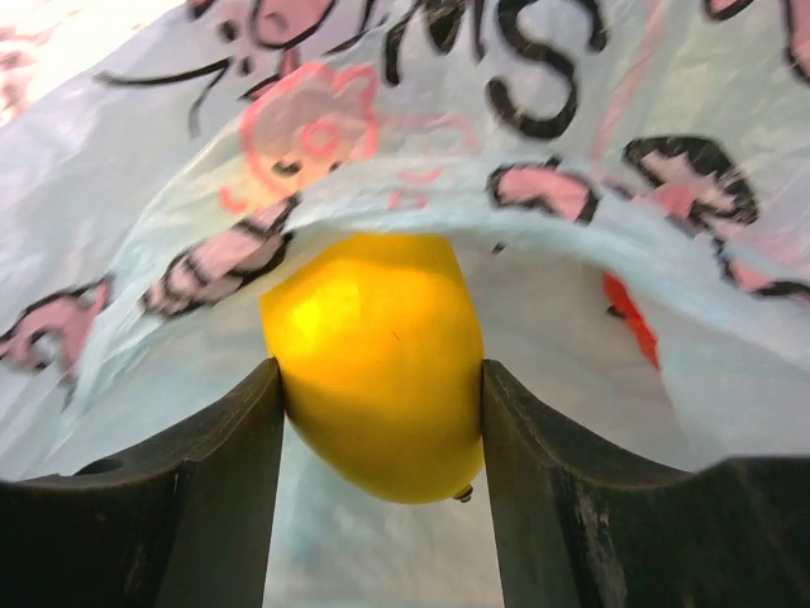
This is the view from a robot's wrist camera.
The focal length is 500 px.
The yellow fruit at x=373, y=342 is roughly 55 millimetres across.
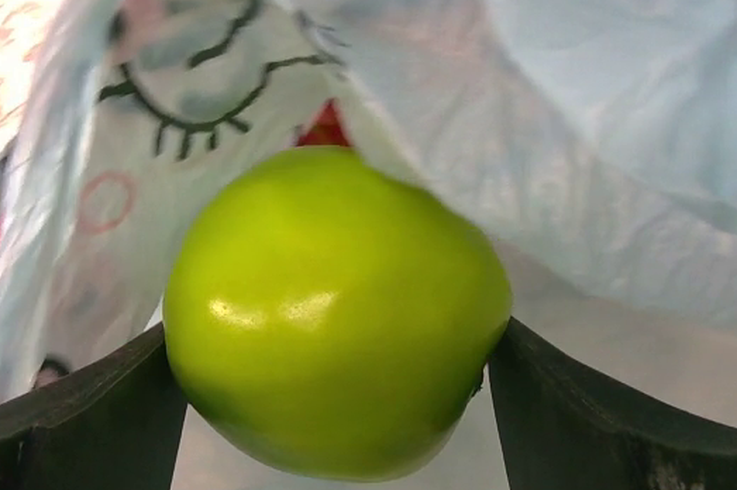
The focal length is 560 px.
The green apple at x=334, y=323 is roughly 72 millimetres across.
